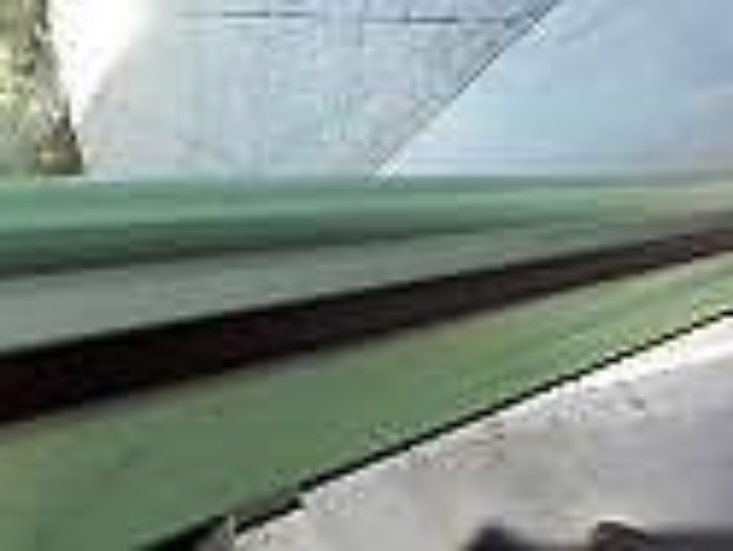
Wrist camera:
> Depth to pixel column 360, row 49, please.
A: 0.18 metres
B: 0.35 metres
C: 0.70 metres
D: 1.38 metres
D
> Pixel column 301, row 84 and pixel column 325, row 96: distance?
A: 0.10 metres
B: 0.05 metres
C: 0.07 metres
A
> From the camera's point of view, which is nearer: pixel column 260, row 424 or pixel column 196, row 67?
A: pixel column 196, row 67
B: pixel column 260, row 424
B
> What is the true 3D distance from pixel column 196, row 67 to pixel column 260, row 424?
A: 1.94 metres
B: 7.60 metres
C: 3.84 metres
A
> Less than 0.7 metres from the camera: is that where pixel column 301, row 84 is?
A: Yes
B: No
B
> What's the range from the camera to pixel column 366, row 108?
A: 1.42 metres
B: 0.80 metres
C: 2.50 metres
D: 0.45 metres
A
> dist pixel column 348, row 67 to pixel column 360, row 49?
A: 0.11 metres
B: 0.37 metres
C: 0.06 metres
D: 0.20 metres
C
